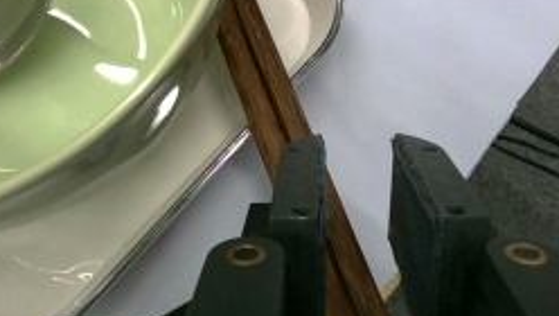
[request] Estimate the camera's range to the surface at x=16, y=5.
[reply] The depth is 13.0 centimetres.
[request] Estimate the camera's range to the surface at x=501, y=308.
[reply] The depth is 6.1 centimetres.
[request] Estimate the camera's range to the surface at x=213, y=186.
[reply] The depth is 14.1 centimetres.
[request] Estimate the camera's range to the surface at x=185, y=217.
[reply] The depth is 13.8 centimetres.
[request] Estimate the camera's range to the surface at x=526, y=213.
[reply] The depth is 76.8 centimetres.
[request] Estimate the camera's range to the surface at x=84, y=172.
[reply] The depth is 8.6 centimetres.
